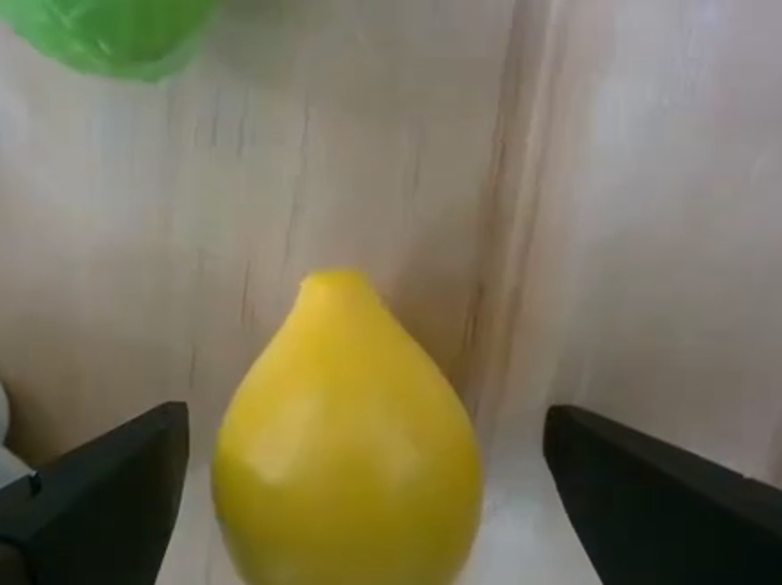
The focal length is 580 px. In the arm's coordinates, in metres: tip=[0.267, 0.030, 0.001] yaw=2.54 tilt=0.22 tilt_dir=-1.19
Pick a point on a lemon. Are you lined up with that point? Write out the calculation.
Lemon: at (347, 473)
Spot straight below the gripper: (372, 427)
Gap right in the picture: about -0.002 m
Gap up in the picture: about 0.002 m
Picture right, in the arm's axes = (cos(yaw), sin(yaw)) = (cos(2.54), sin(2.54)) = (-0.824, 0.566)
Picture up, in the arm's axes = (-sin(yaw), cos(yaw)) = (-0.566, -0.824)
Move = gap right * picture right + gap up * picture up = -0.002 * (-0.824, 0.566) + 0.002 * (-0.566, -0.824) = (0.001, -0.003) m
Goal = tip + move = (0.267, 0.030) + (0.001, -0.003) = (0.268, 0.027) m
Distance to move = sqrt(0.001^2 + (-0.003)^2) = 0.003 m
Lined up (within 0.02 m)? 0.003 < 0.02, so yes
